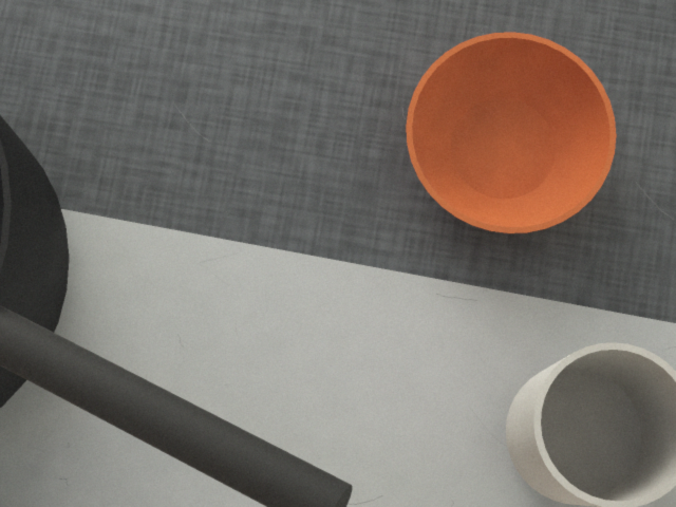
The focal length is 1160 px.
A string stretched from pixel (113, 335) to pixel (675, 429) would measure twenty-eight centimetres.
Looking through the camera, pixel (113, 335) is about fifty-nine centimetres away.
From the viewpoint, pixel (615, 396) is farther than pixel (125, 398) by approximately twelve centimetres.
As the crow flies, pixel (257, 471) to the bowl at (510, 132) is twenty-five centimetres.
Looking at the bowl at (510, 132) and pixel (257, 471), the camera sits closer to pixel (257, 471).
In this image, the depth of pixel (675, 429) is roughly fifty-one centimetres.
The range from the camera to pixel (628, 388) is fifty-six centimetres.
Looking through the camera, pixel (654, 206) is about sixty centimetres away.
